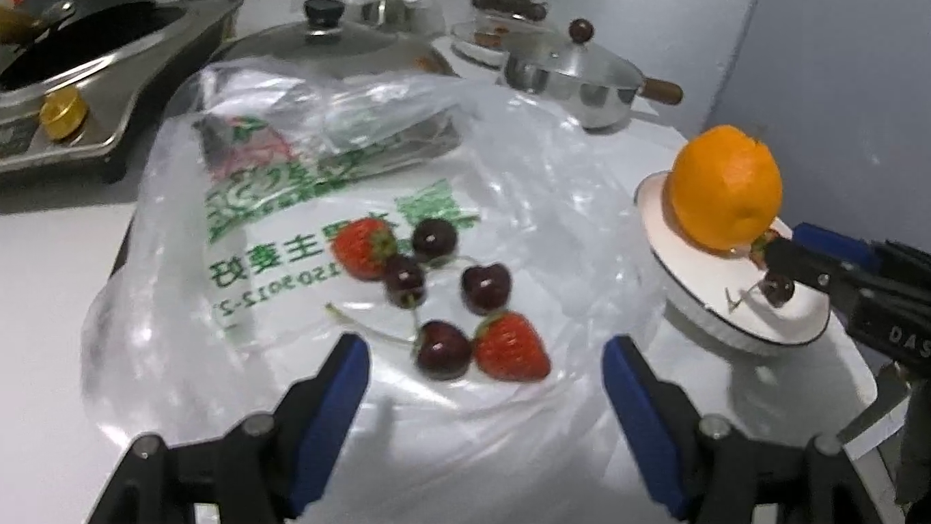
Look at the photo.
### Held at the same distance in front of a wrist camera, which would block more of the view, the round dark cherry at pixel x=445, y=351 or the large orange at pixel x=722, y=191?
the large orange

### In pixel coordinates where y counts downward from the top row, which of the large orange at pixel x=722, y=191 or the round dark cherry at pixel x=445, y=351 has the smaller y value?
the large orange

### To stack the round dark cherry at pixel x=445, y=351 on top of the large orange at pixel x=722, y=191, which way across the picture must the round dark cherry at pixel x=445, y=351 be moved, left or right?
right

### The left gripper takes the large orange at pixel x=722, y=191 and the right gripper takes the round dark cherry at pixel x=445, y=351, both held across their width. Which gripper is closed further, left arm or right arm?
right arm

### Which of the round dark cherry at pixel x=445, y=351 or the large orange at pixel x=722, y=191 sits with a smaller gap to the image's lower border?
the round dark cherry

